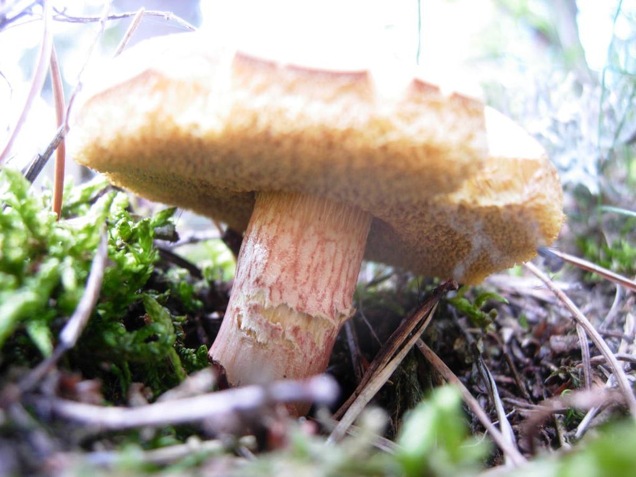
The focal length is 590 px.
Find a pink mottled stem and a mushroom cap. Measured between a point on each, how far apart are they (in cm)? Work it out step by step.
Pink mottled stem: pixel (290, 288), depth ~ 11.6 cm
Mushroom cap: pixel (323, 148), depth ~ 8.8 cm
Offset across the image ~ 2.4 cm
Depth offset = 11.6 - 8.8 = 2.8 cm
Distance = sqrt(offset across the image**2 + depth offset**2) = sqrt(2.4**2 + 2.8**2) = 3.7 cm
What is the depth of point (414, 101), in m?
0.088
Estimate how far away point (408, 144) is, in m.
0.086
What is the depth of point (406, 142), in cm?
8.6
